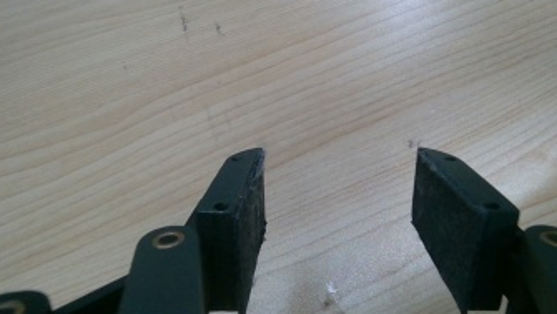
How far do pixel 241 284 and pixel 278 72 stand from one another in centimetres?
14.9

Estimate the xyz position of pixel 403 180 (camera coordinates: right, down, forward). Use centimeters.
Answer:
(5.6, 1.0, 15.8)

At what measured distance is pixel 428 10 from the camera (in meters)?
0.21

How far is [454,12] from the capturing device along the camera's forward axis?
0.683ft

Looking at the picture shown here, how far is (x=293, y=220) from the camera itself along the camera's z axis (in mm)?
158

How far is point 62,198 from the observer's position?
18.7cm

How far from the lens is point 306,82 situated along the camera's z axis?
7.88 inches

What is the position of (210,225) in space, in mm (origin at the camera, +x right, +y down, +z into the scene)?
(-14, 14, 76)

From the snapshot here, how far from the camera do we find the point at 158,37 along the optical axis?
0.24 meters

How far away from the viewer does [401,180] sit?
158mm

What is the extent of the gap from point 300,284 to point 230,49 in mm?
149

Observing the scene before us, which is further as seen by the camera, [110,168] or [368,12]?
[368,12]

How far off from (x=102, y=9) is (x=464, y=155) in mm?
268

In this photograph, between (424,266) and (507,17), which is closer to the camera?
(424,266)

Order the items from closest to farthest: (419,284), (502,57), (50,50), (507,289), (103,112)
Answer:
(507,289), (419,284), (502,57), (103,112), (50,50)

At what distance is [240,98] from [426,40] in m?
0.11

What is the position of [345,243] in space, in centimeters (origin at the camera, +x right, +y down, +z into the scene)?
(2.8, 3.6, 14.8)

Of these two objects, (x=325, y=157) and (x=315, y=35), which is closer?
(x=325, y=157)

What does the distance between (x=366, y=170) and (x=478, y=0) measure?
13.7cm

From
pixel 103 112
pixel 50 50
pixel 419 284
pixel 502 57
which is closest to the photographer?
pixel 419 284

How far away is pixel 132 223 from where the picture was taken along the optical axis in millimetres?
172

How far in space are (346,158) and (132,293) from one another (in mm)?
126

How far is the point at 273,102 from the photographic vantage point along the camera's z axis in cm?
19.7
